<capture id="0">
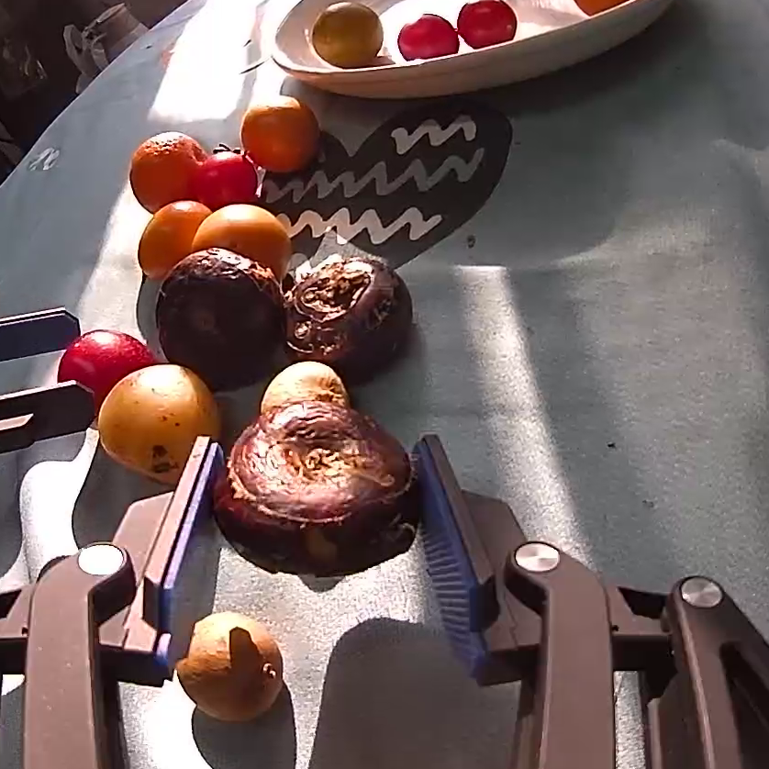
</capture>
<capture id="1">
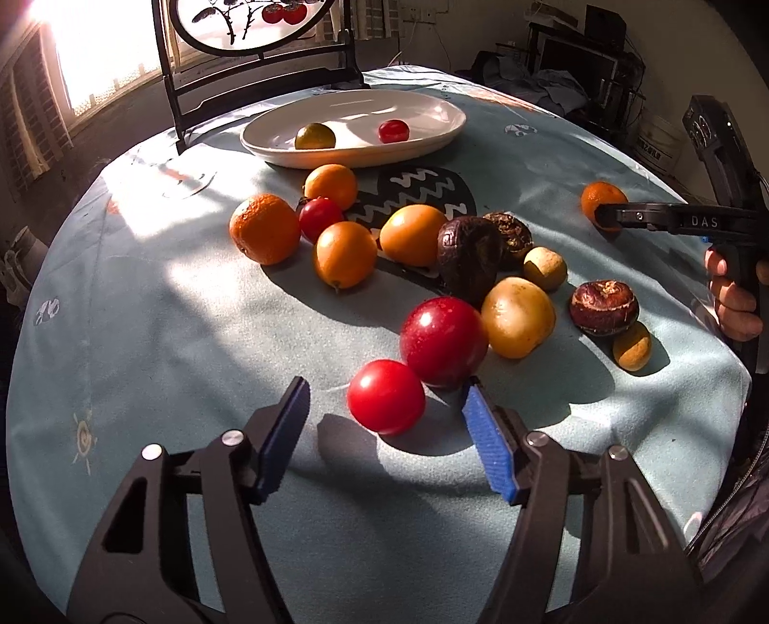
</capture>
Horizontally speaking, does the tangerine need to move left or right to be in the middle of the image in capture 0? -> right
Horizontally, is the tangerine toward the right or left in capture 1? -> right
